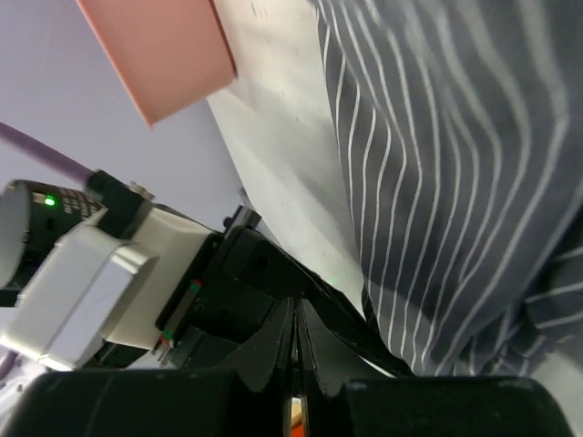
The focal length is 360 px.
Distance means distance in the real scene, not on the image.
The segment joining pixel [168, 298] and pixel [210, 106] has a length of 502 millimetres.
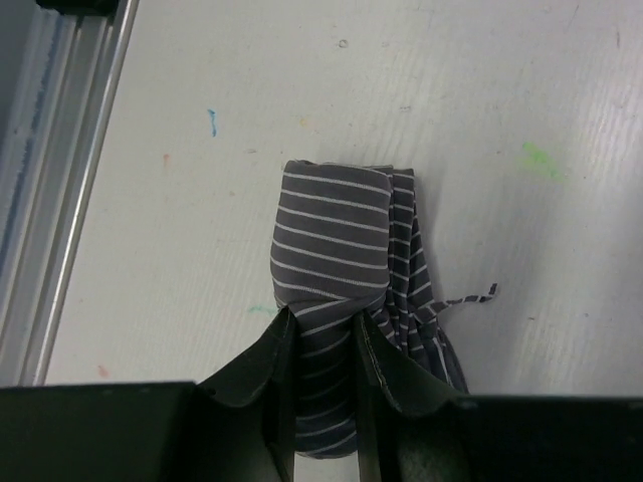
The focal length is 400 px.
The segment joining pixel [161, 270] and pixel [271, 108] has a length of 107 millimetres.
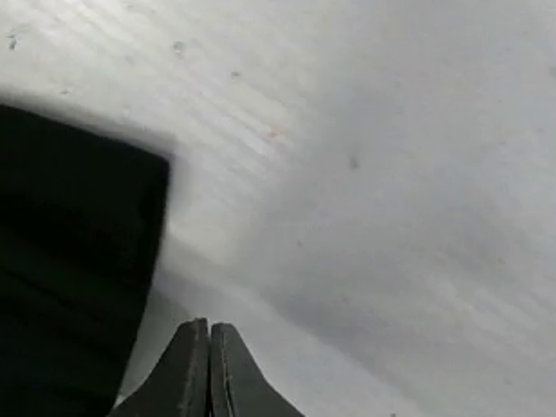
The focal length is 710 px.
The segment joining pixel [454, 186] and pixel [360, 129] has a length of 22 millimetres.
